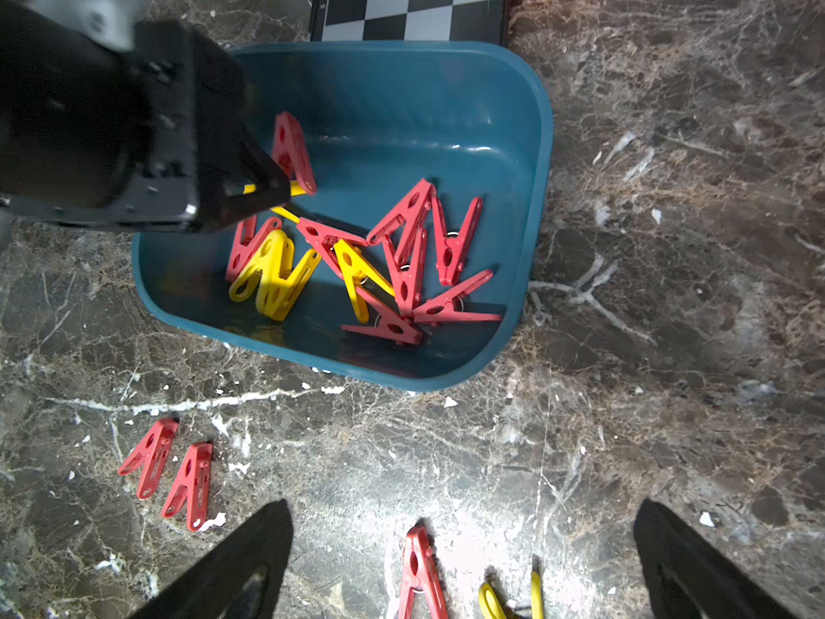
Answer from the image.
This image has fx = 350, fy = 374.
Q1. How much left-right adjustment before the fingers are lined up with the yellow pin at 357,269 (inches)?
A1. 2.8 in left.

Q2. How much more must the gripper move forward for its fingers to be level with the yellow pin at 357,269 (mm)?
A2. 161 mm.

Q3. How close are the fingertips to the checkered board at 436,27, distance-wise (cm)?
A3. 26.3 cm.

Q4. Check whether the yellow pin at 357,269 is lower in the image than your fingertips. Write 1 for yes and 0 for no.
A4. 0.

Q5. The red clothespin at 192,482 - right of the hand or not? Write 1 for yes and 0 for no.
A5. 0

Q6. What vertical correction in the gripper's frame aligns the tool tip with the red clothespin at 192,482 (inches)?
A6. 4.8 in down.

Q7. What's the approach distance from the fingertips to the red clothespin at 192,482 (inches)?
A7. 4.3 in.

